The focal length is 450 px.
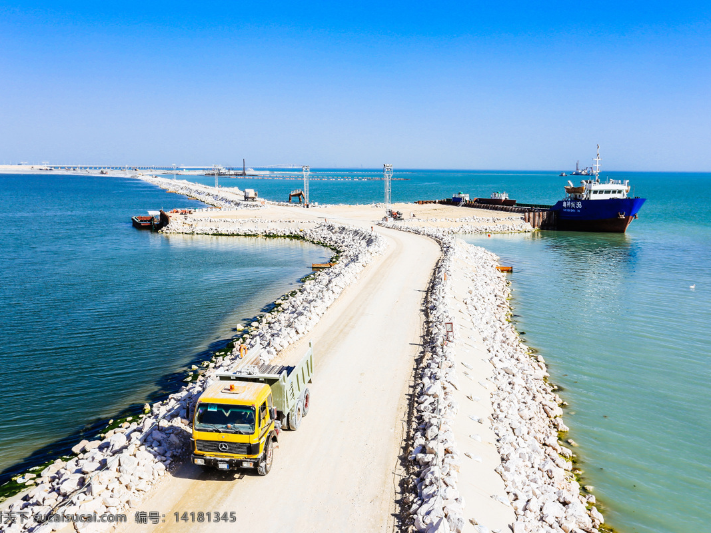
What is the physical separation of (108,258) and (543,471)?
153 ft

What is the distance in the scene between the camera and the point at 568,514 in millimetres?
10899

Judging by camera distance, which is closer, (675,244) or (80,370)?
(80,370)

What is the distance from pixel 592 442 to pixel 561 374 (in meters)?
5.60

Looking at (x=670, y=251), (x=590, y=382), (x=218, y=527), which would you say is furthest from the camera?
(x=670, y=251)

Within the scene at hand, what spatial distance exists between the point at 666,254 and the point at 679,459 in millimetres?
43840

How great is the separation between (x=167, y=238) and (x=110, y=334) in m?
39.9

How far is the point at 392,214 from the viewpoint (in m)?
66.8

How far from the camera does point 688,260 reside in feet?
150

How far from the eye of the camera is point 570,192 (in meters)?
71.6

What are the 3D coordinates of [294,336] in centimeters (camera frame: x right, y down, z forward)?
(-274, 314, 2036)

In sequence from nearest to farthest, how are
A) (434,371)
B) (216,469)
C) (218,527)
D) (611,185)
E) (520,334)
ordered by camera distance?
(218,527), (216,469), (434,371), (520,334), (611,185)

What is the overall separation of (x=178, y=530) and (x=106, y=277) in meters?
34.0

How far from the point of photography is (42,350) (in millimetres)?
22962

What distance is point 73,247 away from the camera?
176ft

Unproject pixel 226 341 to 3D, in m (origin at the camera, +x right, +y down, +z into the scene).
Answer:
(-6.86, 3.99, 24.22)

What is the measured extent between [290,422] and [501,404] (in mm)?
7624

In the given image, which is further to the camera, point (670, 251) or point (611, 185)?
point (611, 185)

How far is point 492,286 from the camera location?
3377 cm

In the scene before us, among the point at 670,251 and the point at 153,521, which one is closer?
the point at 153,521

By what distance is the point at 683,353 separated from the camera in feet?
74.3

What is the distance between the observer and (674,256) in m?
48.7

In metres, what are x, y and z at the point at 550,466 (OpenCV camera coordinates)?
(5.64, 5.80, 12.83)
